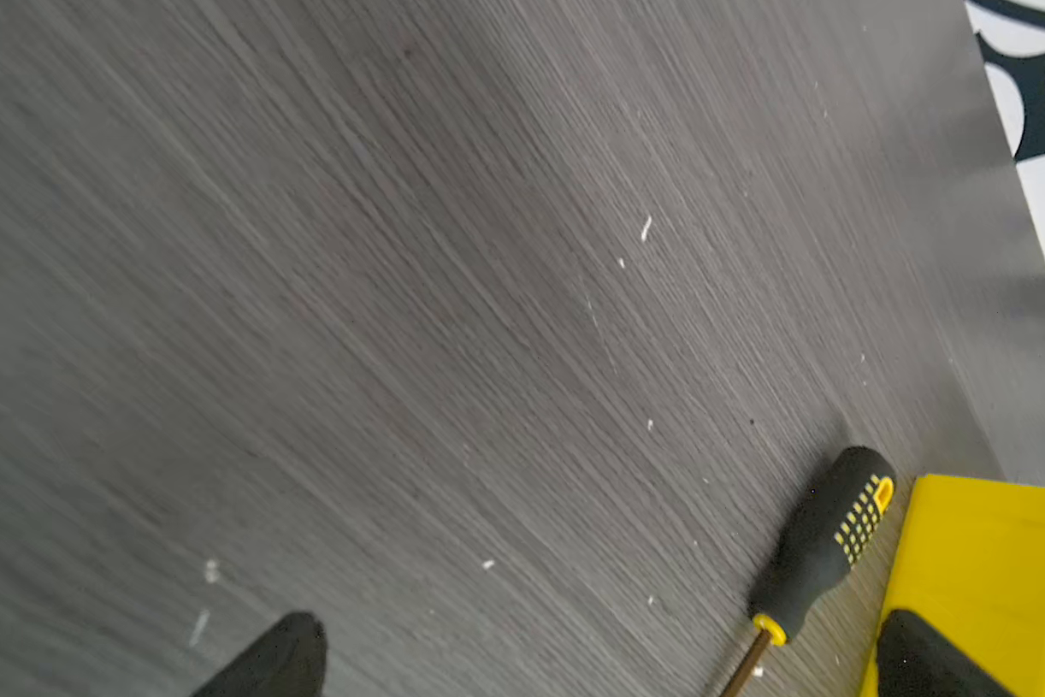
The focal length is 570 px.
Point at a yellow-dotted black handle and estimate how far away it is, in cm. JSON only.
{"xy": [837, 517], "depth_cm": 24.7}
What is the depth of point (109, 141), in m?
0.121
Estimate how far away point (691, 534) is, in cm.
22.0
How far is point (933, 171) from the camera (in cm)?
38.4
